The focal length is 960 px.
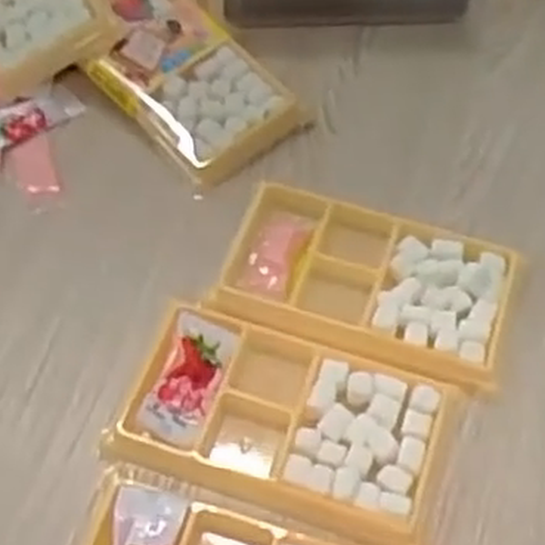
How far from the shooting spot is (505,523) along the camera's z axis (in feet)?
1.285

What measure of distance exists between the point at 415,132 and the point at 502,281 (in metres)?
0.108

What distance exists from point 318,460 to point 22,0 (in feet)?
0.974

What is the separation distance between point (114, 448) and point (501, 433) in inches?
6.42

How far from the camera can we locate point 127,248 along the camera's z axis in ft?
1.559

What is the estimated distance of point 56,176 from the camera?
49.1cm

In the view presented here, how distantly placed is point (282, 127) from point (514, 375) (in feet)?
0.565

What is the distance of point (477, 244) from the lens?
0.457m

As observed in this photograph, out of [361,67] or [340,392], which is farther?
[361,67]

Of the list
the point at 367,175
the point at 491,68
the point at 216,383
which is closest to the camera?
the point at 216,383

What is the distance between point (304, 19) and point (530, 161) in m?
0.154

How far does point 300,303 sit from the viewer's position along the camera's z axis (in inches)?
17.91

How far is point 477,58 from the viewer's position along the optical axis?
550 millimetres

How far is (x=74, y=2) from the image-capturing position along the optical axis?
50.7cm

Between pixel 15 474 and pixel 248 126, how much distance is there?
0.203 m

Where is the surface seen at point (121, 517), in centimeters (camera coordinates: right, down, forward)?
(-6.0, 9.7, 38.7)

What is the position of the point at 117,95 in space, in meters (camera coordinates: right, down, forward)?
(-0.083, -0.094, 0.504)

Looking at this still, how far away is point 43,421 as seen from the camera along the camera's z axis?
428 millimetres

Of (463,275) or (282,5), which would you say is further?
(282,5)

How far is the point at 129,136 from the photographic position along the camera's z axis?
503mm

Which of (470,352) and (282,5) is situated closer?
(470,352)

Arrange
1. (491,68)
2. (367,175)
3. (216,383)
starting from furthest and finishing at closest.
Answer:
1. (491,68)
2. (367,175)
3. (216,383)

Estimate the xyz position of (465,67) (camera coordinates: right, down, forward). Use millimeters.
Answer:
(111, -118, 545)
